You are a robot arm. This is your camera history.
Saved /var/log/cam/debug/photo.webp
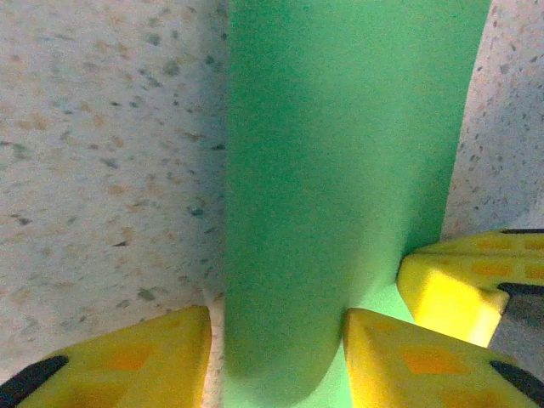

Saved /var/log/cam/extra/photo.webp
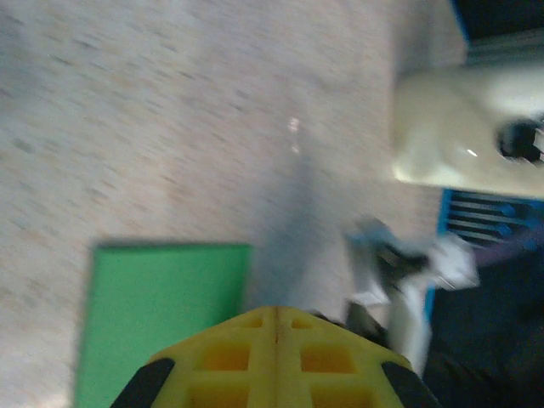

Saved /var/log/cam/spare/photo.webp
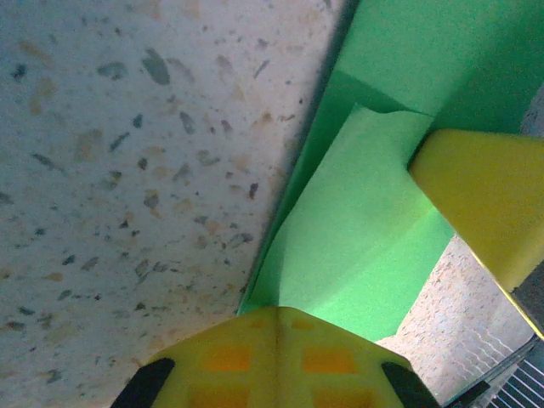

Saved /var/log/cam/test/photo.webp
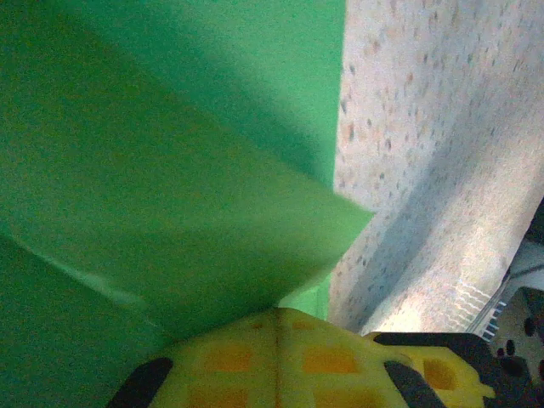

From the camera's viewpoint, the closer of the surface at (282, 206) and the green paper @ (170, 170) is the green paper @ (170, 170).
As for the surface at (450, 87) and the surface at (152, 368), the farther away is the surface at (450, 87).
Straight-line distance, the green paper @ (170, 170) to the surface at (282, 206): 29 mm.
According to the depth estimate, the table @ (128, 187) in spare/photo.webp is 54 mm from the camera.
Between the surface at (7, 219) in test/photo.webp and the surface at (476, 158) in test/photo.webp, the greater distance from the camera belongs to the surface at (476, 158) in test/photo.webp.
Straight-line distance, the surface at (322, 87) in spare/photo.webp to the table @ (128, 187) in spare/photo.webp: 40 mm.
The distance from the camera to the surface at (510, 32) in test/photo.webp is 137 mm.
